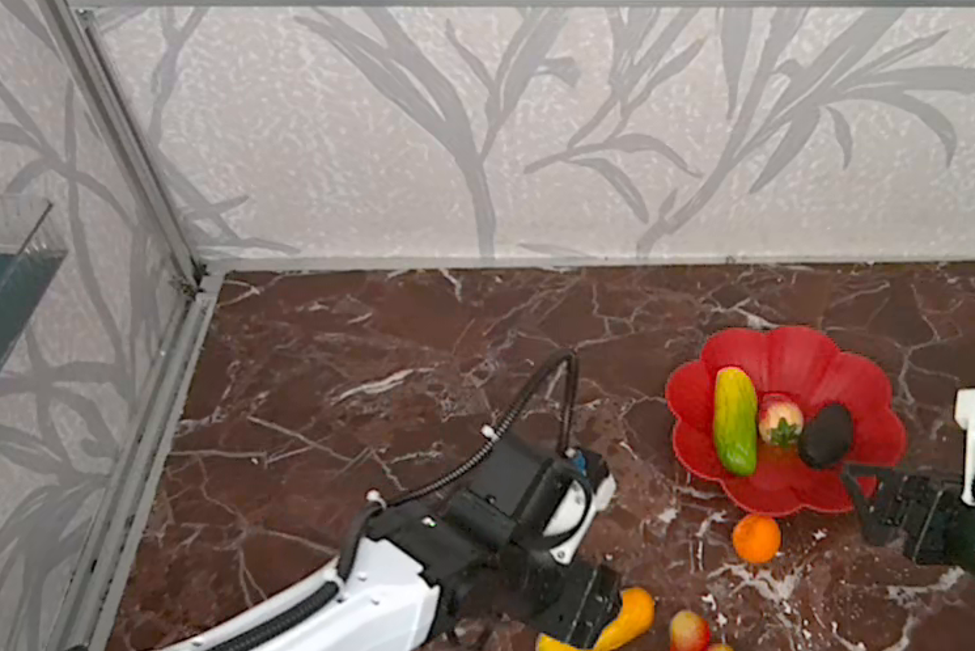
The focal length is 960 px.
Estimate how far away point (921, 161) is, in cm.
117.5
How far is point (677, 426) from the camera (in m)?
1.018
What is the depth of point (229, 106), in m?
1.087
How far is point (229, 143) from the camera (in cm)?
112.8
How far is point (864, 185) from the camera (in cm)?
119.9
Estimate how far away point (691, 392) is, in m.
1.070
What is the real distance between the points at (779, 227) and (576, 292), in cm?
27.8
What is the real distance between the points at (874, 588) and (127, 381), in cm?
88.2
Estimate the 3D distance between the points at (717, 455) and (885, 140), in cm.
44.0
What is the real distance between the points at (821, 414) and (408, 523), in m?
0.566
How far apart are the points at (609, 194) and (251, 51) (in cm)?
43.8
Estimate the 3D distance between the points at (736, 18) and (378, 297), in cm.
54.2
